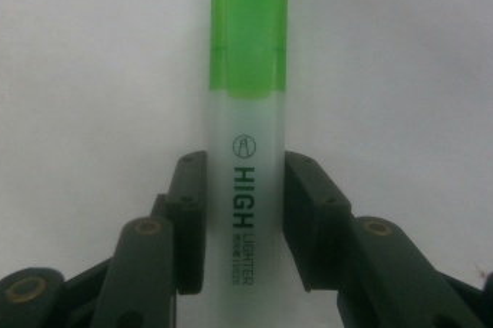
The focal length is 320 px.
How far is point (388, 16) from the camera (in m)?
0.118
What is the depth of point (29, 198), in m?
0.127
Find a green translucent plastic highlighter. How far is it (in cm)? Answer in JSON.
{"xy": [247, 2], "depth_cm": 8.2}
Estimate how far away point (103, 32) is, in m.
0.124
